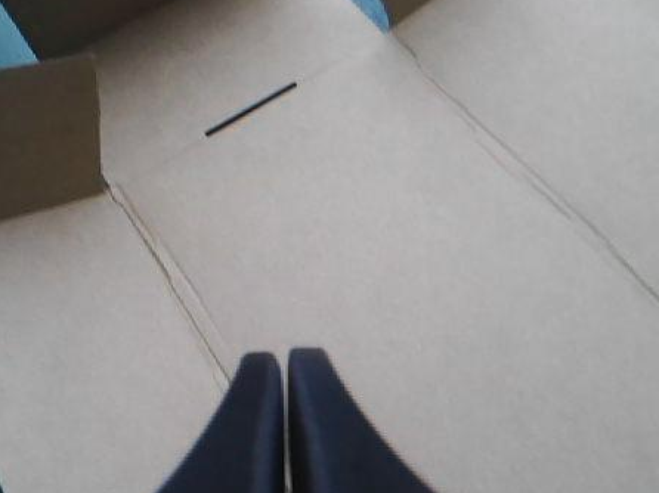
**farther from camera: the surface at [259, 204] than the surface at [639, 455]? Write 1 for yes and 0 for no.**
1

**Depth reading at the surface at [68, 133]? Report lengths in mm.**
365

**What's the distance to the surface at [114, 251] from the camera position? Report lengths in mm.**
365

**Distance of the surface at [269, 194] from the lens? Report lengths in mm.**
373

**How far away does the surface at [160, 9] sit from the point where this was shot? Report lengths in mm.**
448

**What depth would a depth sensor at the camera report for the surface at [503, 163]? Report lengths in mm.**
365

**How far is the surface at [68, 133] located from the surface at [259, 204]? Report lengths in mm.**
105

